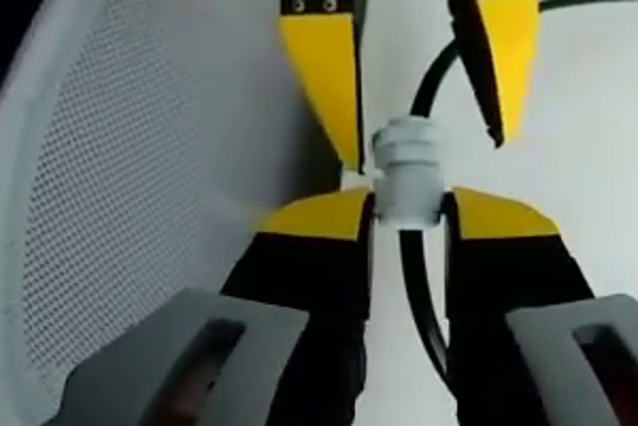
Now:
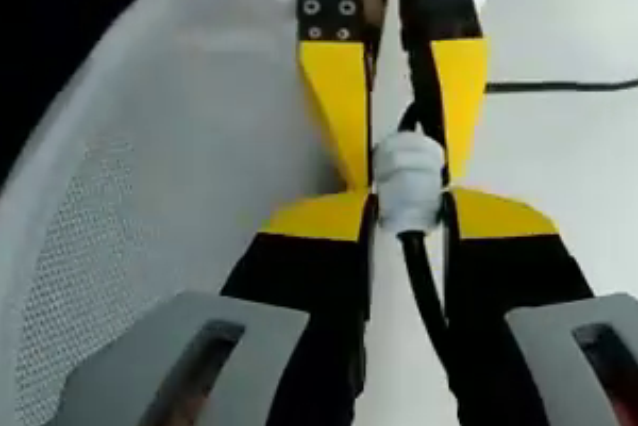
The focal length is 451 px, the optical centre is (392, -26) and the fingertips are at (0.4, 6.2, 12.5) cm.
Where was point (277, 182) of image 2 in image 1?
[272, 77]
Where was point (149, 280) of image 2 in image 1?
[148, 198]
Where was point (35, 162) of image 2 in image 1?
[19, 91]
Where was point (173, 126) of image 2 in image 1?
[161, 27]
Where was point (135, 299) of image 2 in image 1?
[136, 223]
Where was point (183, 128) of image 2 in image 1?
[172, 28]
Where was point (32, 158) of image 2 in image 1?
[16, 87]
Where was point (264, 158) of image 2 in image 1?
[257, 50]
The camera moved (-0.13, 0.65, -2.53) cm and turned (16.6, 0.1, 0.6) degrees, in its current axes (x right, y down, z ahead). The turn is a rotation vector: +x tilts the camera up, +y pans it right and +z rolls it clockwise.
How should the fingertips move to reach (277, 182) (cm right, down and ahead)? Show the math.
Same point in image 1: (272, 77)
Lens distortion: too large to triangulate
Depth by eye ≈ 29.2 cm
Right of the camera ≈ -8.3 cm
Down from the camera ≈ 14.9 cm
Offset = (right, down, depth) - fingertips = (-8.3, 14.9, 29.2) - (0.4, 6.2, 12.5) = (-8.7, 8.7, 16.7) cm
Between the fingers? no
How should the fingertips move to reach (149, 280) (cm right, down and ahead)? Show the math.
Same point in image 1: (148, 198)
Lens distortion: too large to triangulate
Depth by eye ≈ 19.0 cm
Right of the camera ≈ -14.2 cm
Down from the camera ≈ 17.8 cm
Offset = (right, down, depth) - fingertips = (-14.2, 17.8, 19.0) - (0.4, 6.2, 12.5) = (-14.6, 11.6, 6.5) cm
Between the fingers? no
